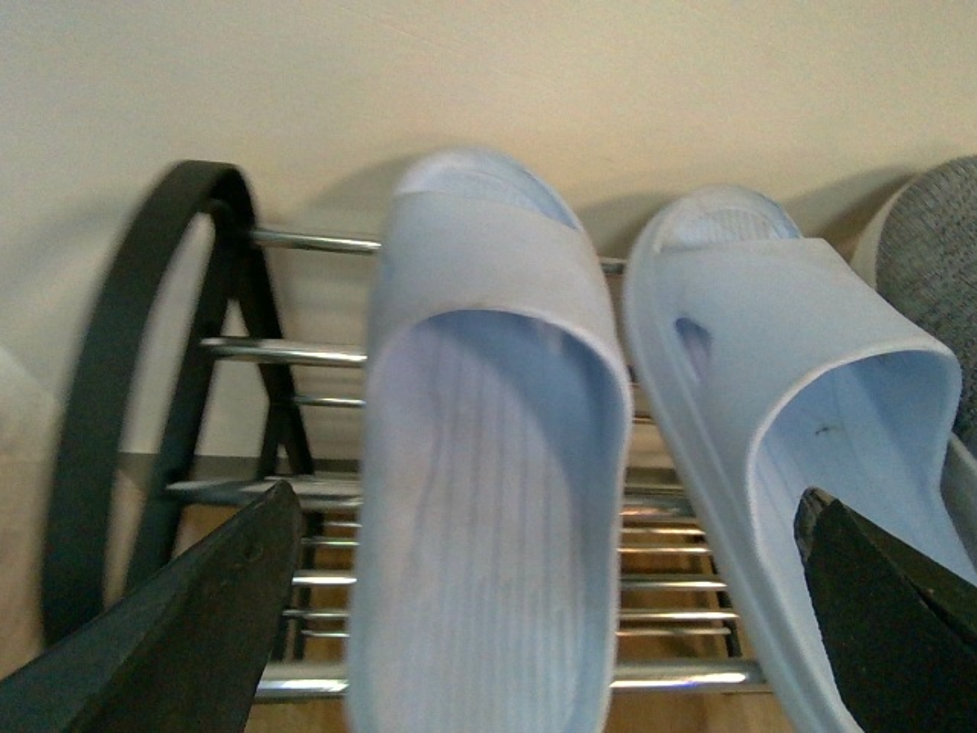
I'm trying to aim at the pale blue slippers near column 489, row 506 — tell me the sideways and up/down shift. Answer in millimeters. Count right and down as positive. [-8, 73]
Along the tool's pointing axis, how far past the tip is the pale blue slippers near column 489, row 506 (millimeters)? 80
